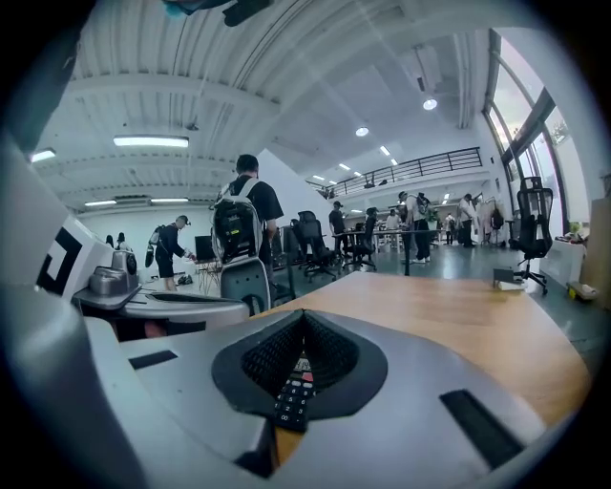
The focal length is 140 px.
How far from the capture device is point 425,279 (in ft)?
2.174

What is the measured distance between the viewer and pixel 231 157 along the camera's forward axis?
2665mm

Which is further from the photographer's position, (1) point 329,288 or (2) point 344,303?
(1) point 329,288

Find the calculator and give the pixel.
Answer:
[291, 396]

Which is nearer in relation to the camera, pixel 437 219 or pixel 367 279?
pixel 367 279

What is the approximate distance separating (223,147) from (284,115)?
150.4cm

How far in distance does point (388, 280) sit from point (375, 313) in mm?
384

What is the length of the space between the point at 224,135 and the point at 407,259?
326.5 cm

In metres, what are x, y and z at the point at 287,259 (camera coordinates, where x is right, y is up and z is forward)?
(-0.218, -0.234, 1.782)

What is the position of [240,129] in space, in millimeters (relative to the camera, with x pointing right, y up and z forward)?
(-1071, 1831, 1903)

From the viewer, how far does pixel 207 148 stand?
2.184 m

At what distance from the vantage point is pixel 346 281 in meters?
0.854

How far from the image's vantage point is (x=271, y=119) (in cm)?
166.2

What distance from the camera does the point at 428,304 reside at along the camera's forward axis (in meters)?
0.430

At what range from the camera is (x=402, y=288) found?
617 millimetres

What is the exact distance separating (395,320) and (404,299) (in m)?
0.174

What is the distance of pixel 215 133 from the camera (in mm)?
1843

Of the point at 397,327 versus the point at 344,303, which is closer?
the point at 397,327
